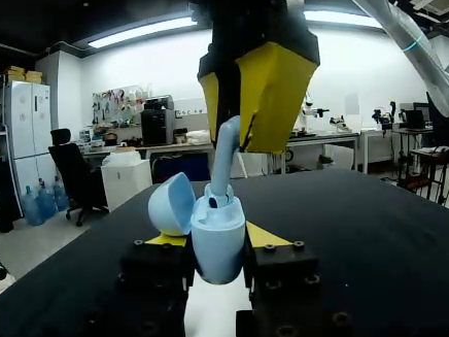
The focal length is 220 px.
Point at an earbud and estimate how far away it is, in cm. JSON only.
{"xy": [225, 153], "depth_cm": 8.4}
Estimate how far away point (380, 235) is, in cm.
24.0
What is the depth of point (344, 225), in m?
0.302
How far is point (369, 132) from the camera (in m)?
2.396
